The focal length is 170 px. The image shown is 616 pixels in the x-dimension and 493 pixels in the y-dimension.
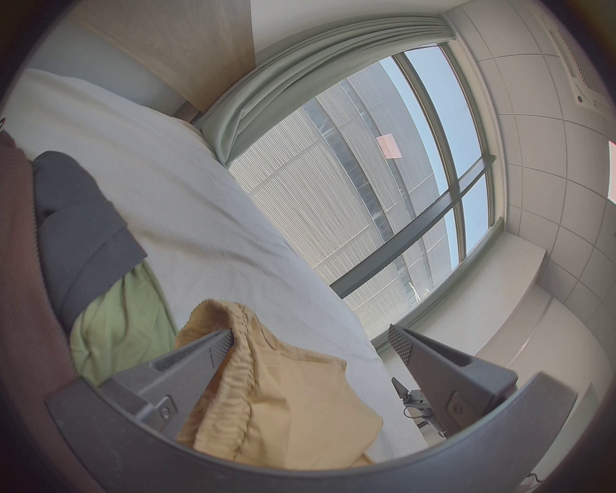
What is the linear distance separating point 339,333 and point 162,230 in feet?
2.290

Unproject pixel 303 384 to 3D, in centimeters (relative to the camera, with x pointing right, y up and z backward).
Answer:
(-0.8, -23.7, -23.4)

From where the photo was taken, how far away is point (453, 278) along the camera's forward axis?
5.197 feet

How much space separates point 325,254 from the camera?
1323 mm

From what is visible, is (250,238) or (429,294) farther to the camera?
(429,294)

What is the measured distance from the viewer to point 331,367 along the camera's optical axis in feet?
1.173

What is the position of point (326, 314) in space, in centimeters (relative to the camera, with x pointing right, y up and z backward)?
(8.2, -29.1, -68.1)

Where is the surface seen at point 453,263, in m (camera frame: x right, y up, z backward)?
(1.863, -0.211, -1.682)

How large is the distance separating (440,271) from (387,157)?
1485 millimetres

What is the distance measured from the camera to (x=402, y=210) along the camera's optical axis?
1336mm

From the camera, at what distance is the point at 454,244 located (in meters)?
1.577

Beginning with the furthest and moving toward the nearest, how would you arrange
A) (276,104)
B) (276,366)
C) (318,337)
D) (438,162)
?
(438,162)
(276,104)
(318,337)
(276,366)

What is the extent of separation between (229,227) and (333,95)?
1086 mm

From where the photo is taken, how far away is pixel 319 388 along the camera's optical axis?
0.258 meters

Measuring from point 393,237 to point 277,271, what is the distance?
50.23 inches

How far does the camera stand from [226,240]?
34.6 cm

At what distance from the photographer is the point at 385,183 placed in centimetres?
118.7

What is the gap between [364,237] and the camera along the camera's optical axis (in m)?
1.348

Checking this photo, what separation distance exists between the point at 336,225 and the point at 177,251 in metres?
1.124

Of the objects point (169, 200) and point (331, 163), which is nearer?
point (169, 200)

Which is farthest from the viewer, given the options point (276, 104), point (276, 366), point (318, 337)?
point (276, 104)

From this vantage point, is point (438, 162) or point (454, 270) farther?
point (454, 270)

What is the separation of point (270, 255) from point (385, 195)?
3.610ft
